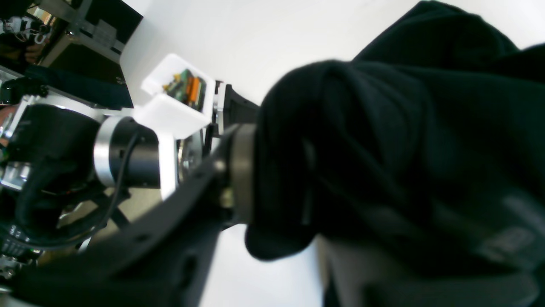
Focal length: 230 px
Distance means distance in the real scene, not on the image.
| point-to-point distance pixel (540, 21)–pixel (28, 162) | 34.3 cm |
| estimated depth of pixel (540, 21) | 13.8 cm |
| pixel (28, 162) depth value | 15.8 cm |
